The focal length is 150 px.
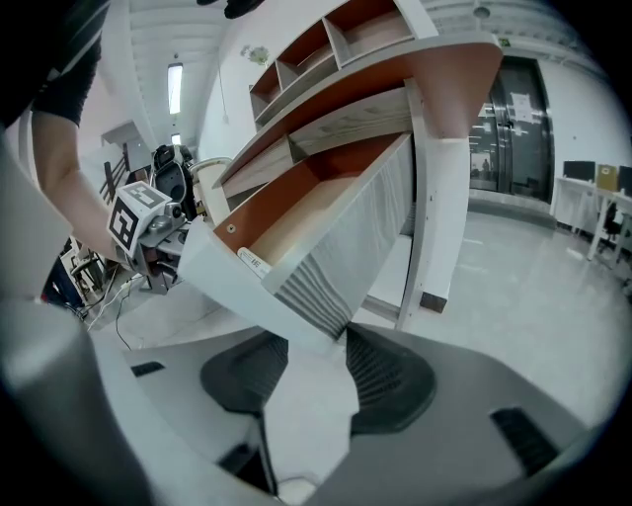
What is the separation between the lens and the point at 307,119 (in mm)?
167

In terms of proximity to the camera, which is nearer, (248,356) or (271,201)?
(248,356)

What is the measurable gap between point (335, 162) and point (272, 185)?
0.116 metres

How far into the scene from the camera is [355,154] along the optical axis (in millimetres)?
203

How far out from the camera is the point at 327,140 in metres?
0.188

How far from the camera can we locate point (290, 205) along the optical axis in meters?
0.248

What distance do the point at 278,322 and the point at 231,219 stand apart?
7.12 inches

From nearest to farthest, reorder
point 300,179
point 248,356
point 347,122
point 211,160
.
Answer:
1. point 248,356
2. point 347,122
3. point 300,179
4. point 211,160

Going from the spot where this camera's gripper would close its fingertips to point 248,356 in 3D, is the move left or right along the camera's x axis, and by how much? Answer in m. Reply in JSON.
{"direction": "left", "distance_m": 0.026}

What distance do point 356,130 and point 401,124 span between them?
56 mm

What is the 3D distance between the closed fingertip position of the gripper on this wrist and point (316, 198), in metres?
0.192

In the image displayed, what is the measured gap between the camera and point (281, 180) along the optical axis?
22.8cm

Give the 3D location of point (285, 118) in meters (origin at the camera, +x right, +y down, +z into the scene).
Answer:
(-0.043, -0.177, 0.156)

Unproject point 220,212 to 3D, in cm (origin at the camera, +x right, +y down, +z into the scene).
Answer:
(-87.8, -35.4, 118.7)

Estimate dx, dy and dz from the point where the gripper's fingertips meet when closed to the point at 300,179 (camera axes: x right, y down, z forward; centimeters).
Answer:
(-2.3, -18.0, 13.9)

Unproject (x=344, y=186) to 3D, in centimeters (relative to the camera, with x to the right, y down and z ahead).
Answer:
(4.1, -10.4, 22.2)

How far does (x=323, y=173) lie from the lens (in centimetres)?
26.3

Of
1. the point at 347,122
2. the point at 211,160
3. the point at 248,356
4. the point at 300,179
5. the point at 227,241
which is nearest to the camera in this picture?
the point at 248,356

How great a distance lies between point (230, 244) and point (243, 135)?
1.491 m

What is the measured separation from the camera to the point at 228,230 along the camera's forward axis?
0.651 feet

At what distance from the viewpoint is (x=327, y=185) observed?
248 mm

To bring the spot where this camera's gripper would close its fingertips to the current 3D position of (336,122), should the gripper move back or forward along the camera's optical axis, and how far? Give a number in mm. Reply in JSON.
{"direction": "forward", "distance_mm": 45}

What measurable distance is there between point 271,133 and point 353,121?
13.5 centimetres

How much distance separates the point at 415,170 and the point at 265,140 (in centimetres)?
24.5

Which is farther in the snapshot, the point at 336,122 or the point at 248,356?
the point at 336,122

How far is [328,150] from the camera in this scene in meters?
0.226
